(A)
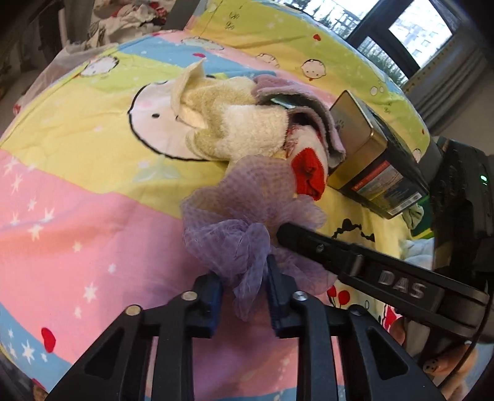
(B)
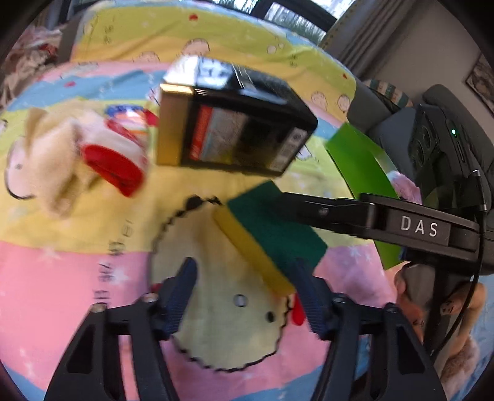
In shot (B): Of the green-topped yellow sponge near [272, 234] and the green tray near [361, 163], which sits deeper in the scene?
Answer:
The green tray sits farther back.
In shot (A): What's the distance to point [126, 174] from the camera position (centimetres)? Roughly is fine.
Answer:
Approximately 12 centimeters.
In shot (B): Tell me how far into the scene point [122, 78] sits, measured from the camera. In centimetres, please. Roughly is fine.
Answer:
I'd say 23 centimeters.
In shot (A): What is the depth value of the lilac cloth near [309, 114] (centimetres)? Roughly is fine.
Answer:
About 14 centimeters.
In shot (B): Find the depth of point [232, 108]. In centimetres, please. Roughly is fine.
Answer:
Roughly 14 centimeters from the viewpoint.
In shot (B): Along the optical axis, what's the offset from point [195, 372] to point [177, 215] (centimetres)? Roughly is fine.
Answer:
7 centimeters farther.
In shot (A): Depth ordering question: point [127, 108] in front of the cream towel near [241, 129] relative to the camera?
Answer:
nope
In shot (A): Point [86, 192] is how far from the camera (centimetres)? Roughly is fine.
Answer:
Around 10 centimeters.
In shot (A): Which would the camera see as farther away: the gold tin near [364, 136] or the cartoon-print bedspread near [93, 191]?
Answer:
The gold tin is further away.
